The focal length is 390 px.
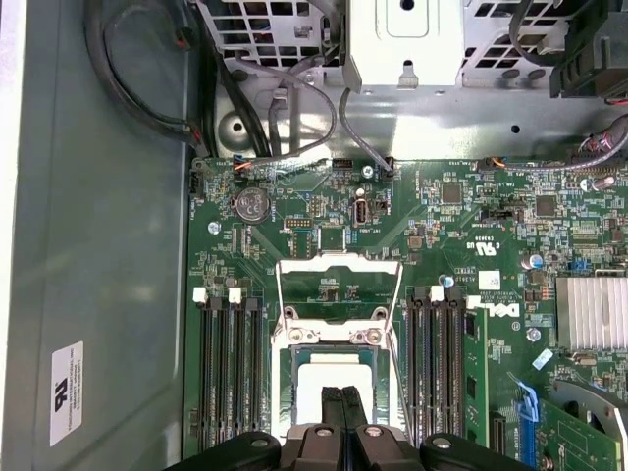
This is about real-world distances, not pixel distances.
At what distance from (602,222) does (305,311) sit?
7.50 inches

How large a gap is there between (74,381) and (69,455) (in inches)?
0.97

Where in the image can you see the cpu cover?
(338, 262)

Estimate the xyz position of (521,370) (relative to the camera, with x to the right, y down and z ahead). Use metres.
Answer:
(0.125, 0.078, 0.232)

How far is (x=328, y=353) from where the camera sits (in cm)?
22.7

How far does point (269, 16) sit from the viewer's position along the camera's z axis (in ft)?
0.656

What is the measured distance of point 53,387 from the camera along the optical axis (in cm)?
12.2

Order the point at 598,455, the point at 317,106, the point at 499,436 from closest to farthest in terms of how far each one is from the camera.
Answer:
the point at 598,455, the point at 499,436, the point at 317,106

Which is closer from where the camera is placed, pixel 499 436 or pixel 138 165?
pixel 138 165

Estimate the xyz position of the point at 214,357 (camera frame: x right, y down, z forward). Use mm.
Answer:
(-59, 70, 233)

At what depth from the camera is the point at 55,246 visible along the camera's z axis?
12.2 centimetres

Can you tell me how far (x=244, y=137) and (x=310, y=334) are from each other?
0.134 m

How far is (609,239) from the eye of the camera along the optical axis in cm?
23.6

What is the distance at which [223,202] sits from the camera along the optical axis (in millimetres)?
241

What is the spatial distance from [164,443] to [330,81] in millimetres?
242

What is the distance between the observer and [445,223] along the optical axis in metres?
0.238

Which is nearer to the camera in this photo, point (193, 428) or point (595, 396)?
point (595, 396)

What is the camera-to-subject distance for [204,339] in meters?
0.232
